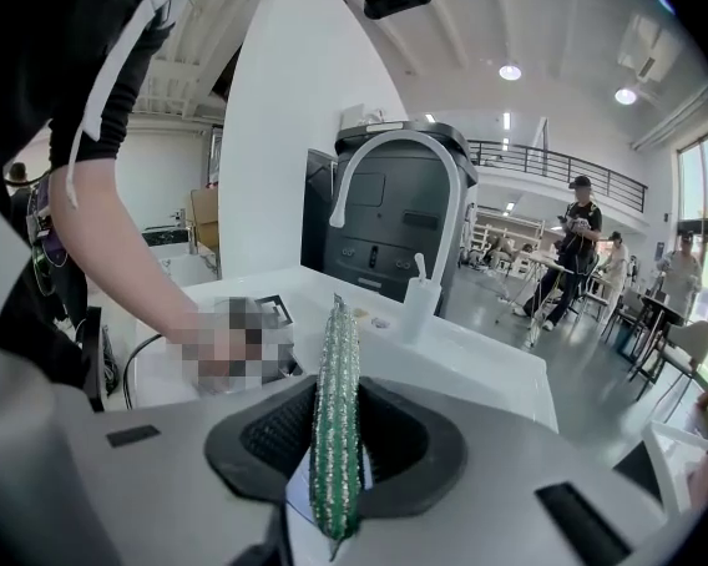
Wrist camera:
The estimated depth of the scrubber near [337, 410] from the camera is 76 mm.
Relative to the camera, the point at [414, 152] sits at a depth of 553 mm.
Checking the point at [322, 380] against the point at [335, 328], the farther from the camera turns out to be the point at [335, 328].
The point at [322, 200] appears at a camera distance of 1015 mm.
The point at [469, 132] sits 3945 mm from the camera.
A straight line from the scrubber near [337, 410] to the point at [208, 160] would be 2538 mm long.
The range from the camera to the point at [208, 160] is 1496 mm.
